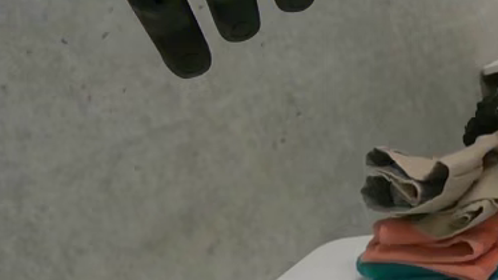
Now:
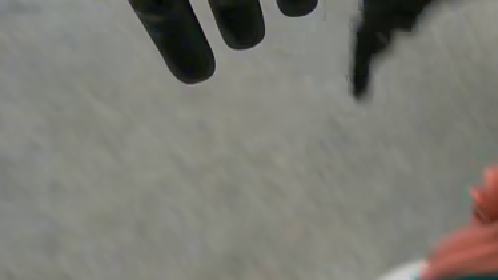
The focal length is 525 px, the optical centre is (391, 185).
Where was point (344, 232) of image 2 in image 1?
[289, 201]
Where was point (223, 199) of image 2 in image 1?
[182, 160]
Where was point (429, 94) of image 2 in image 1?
[380, 76]
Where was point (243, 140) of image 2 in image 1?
[205, 105]
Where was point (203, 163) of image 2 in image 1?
[166, 124]
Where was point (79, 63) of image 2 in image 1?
[53, 11]
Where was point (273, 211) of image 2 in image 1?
[227, 176]
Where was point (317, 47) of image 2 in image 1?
[283, 19]
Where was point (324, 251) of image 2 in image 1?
[269, 217]
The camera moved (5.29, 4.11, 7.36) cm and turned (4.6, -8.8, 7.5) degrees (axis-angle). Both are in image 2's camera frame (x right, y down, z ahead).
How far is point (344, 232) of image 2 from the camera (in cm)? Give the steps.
Same point in image 1: (289, 201)
Lens distortion: small
With the camera's turn undone = (289, 201) rotated by (-4.6, 8.8, -7.5) degrees = (376, 251)
Shift in x = 376 - 344 = 32 px
Pixels from centre = 376 - 391 = -15 px
Depth = (focal length * move right - pixels from centre * move ahead) / shift = (525 * 5.29 - (-15) * 7.36) / 32 = (2777.25 - (-110.4)) / 32 = 2887.65 / 32 = 90.2 cm
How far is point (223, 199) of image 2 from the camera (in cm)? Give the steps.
Same point in image 1: (182, 160)
Lens distortion: small
With the camera's turn undone = (182, 160) rotated by (-4.6, 8.8, -7.5) degrees = (272, 223)
Shift in x = 272 - 223 = 49 px
Pixels from centre = 272 - 391 = -119 px
Depth = (focal length * move right - pixels from centre * move ahead) / shift = (525 * 5.29 - (-119) * 7.36) / 49 = (2777.25 - (-875.84)) / 49 = 3653.09 / 49 = 74.6 cm
